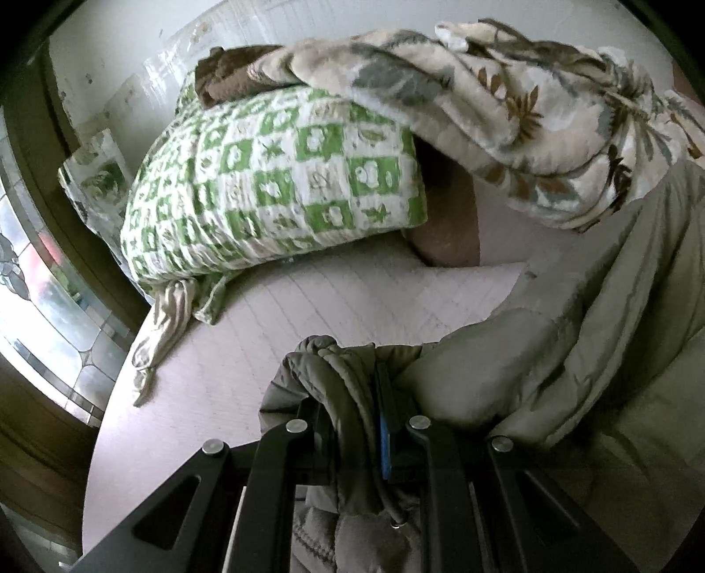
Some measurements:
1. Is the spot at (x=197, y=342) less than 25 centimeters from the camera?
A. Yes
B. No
B
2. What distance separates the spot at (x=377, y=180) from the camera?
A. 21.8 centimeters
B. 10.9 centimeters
A
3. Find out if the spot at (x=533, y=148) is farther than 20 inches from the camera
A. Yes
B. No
B
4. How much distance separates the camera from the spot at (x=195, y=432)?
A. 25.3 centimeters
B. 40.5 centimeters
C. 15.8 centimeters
A
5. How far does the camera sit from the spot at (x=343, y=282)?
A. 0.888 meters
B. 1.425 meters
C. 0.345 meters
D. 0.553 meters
C
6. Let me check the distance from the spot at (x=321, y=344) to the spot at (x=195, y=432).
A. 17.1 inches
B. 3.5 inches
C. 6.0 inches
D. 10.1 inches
D
